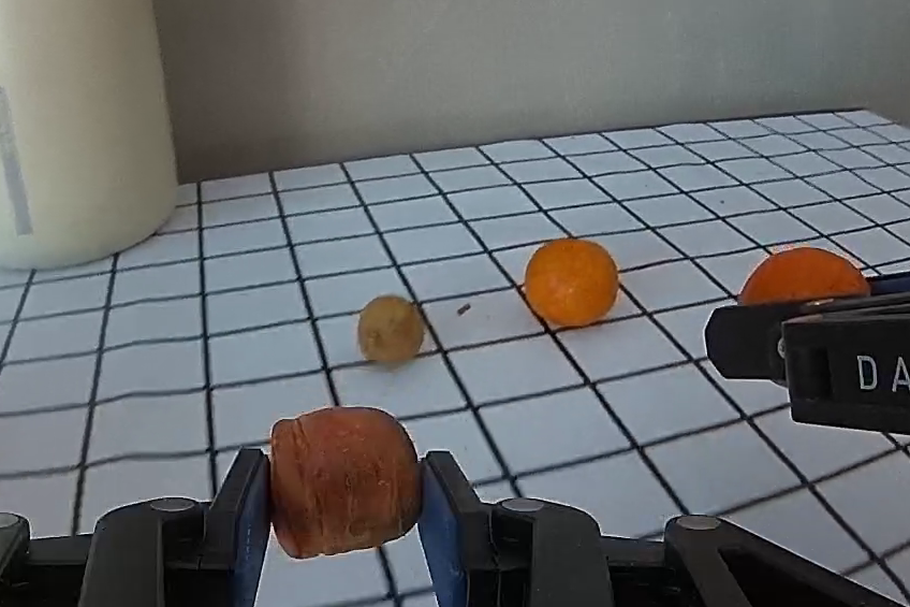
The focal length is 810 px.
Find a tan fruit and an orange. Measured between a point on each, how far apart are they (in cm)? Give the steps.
Tan fruit: pixel (391, 328), depth ≈ 30.3 cm
Orange: pixel (571, 279), depth ≈ 31.4 cm
Difference across the image ≈ 7.5 cm
Depth difference = 31.4 − 30.3 = 1.1 cm
Straight-line distance = √(difference across the image² + depth difference²) = √(7.5² + 1.1²) = 7.6 cm
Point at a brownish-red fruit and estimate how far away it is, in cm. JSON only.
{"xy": [342, 481], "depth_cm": 13.5}
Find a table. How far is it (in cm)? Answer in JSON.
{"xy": [562, 202], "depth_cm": 44.7}
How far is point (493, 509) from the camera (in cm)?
10.9
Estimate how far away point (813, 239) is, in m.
0.386
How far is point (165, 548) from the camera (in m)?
0.099
